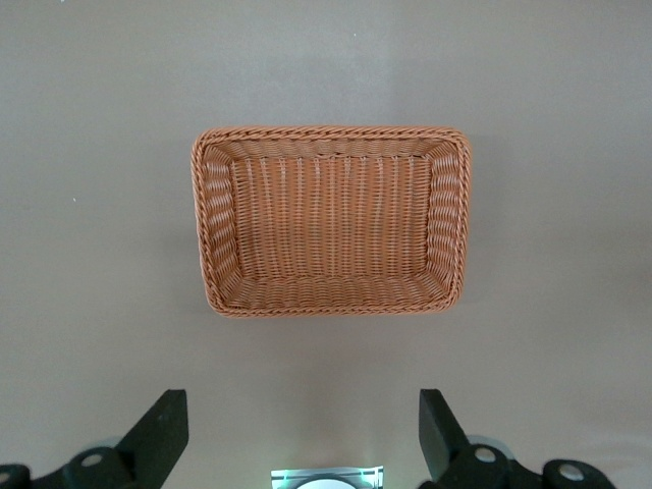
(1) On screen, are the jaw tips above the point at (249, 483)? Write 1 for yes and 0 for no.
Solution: 1
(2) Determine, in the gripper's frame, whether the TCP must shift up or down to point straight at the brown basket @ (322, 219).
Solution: up
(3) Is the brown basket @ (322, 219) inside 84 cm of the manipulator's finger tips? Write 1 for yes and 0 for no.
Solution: 1
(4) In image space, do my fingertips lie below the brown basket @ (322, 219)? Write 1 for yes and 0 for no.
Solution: 1
